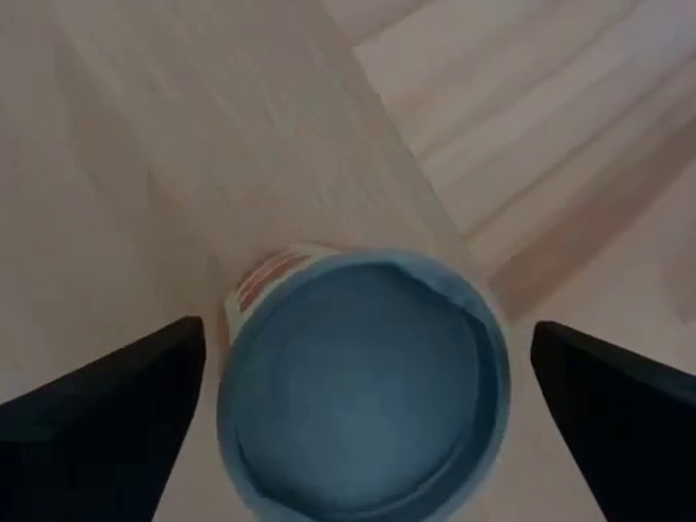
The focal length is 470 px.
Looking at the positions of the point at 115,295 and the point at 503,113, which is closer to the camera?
the point at 115,295

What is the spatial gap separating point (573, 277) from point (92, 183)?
21.2 centimetres

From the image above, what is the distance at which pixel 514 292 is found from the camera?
223mm

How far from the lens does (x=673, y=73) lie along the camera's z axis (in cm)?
24.2

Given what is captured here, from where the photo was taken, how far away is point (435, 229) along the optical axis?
16.2cm

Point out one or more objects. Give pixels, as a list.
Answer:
- pale-blue-topped can (366, 380)

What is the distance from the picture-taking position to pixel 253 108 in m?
0.142

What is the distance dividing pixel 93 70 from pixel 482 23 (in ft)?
0.531

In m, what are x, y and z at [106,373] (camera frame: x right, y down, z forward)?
(-0.039, 0.018, 0.074)

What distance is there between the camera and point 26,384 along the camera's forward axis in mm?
130

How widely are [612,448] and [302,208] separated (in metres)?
0.103

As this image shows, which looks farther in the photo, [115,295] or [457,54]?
[457,54]

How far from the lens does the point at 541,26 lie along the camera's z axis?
21.8cm

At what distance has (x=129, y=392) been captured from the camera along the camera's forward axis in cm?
7.2

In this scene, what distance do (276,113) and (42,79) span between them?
6.5cm

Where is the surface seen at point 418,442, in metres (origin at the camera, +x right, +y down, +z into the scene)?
(0.017, 0.043, 0.111)

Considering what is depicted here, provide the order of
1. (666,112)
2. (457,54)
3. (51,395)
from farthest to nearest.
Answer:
1. (666,112)
2. (457,54)
3. (51,395)

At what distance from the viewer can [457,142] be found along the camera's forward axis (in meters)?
0.209
